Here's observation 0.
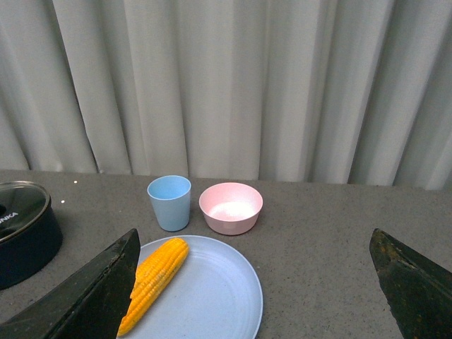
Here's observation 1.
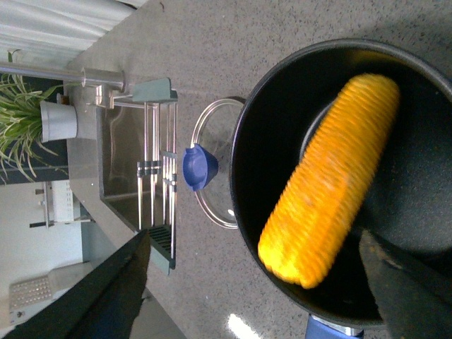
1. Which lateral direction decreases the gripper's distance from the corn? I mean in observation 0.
Left.
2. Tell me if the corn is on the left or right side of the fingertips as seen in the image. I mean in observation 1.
Right.
